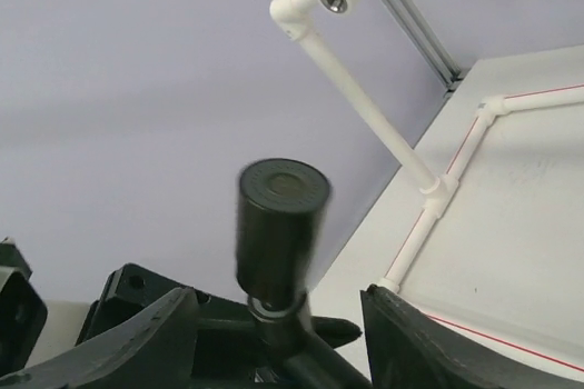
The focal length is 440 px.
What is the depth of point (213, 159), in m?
0.724
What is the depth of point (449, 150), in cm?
74.9
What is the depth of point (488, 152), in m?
0.676
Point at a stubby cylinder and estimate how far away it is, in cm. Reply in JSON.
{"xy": [284, 195], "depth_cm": 12.9}
